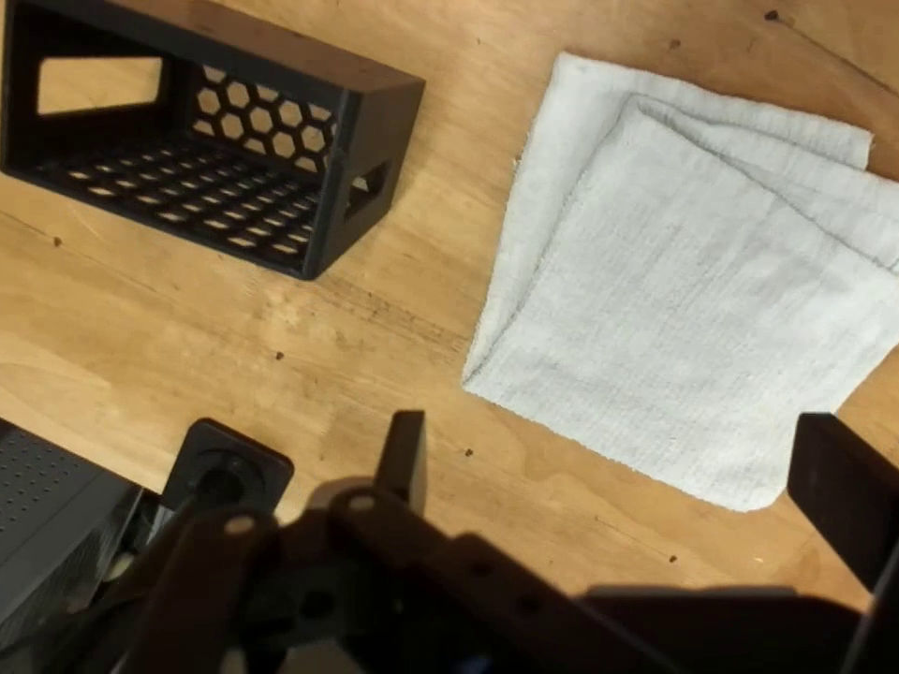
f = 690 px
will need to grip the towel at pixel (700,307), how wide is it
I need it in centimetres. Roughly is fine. Best guess: 23cm.
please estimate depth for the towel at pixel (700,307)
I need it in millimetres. 404mm, roughly.
